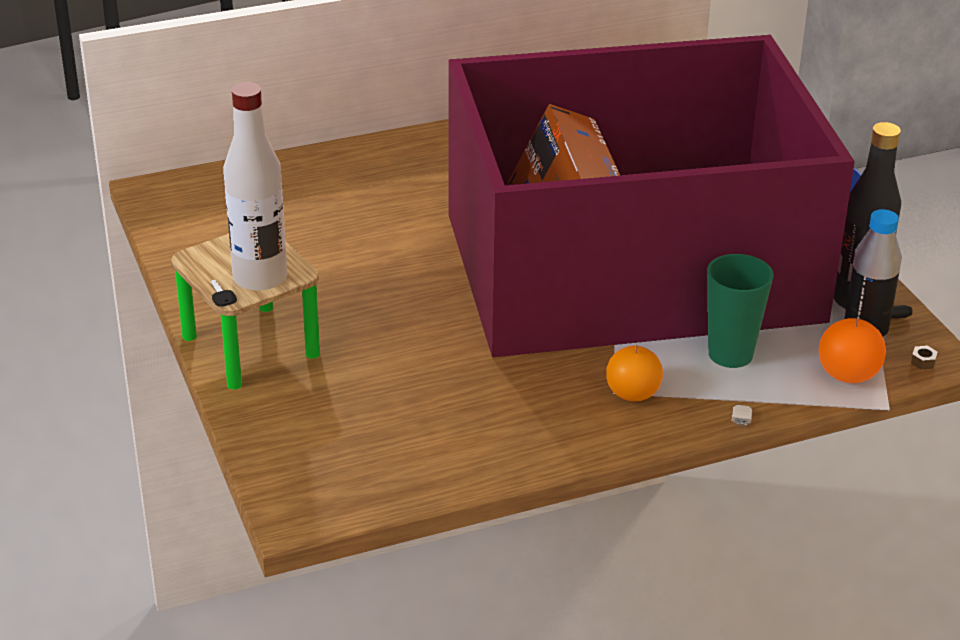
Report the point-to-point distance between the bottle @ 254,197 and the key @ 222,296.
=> roughly 0.12 metres
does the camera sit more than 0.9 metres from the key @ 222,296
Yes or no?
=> yes
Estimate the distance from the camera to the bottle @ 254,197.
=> roughly 1.89 metres
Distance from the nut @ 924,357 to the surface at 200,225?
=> roughly 0.89 metres
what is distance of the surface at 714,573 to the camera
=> roughly 2.89 metres
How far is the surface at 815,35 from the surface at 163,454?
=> roughly 1.79 metres
